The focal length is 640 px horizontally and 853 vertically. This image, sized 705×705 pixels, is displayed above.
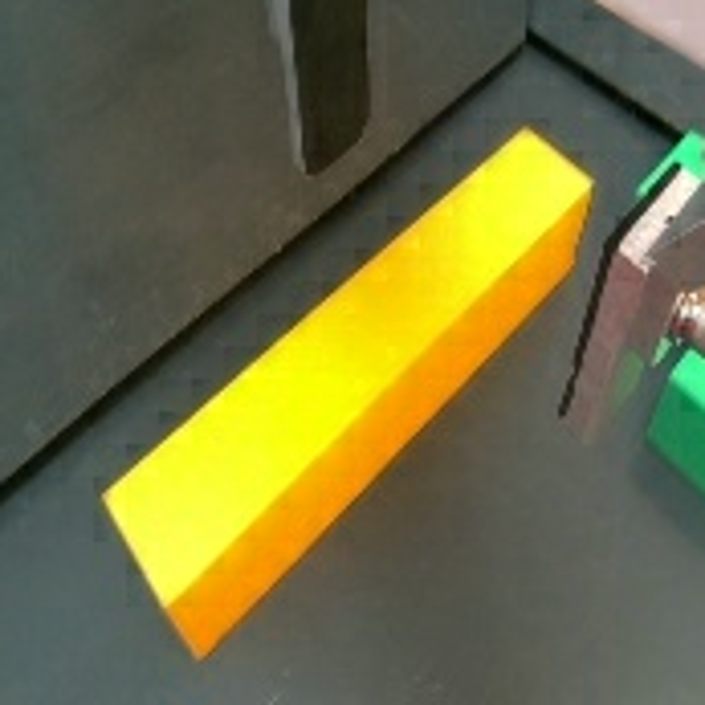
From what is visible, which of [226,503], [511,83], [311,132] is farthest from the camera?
[511,83]

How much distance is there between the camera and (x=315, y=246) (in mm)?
297

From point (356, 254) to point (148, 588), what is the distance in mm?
138

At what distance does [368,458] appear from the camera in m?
0.227

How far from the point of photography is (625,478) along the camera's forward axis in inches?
9.10

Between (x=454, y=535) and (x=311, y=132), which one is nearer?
(x=311, y=132)

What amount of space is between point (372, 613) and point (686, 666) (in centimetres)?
10.5

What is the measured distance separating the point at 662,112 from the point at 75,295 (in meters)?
0.283

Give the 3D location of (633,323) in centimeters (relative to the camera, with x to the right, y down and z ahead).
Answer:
(5.0, -0.4, 11.0)

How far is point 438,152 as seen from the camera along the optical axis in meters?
0.325

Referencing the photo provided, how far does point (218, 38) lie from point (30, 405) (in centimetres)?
13.0

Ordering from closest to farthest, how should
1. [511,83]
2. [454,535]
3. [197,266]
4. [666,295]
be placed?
[666,295], [454,535], [197,266], [511,83]

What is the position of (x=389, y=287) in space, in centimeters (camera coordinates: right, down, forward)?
(1.4, -1.8, 23.4)

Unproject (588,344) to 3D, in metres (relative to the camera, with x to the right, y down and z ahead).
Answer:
(0.046, -0.001, 0.122)

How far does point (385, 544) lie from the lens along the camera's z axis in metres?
0.226

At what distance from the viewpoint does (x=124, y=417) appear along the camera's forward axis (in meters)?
0.258

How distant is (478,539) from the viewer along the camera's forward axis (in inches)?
8.80

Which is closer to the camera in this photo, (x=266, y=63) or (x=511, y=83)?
(x=266, y=63)

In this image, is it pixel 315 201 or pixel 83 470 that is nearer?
pixel 83 470

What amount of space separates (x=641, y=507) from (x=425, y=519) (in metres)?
0.080

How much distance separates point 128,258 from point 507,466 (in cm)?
15.8

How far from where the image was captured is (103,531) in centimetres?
23.5

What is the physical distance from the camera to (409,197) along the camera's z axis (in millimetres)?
310
